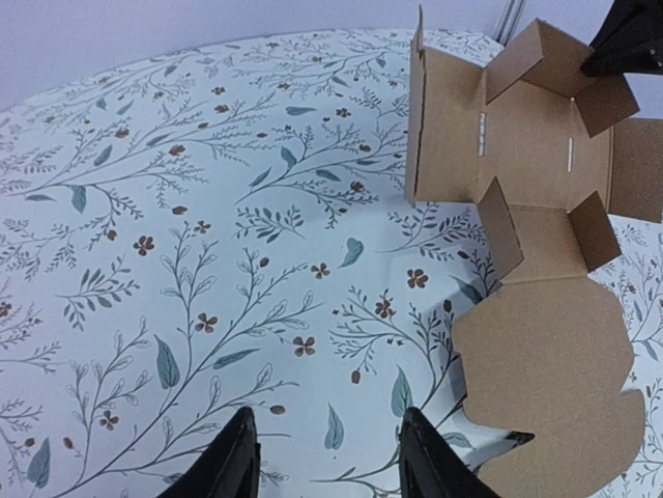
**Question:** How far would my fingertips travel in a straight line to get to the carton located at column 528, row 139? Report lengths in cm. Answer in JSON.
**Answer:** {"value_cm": 25.0}

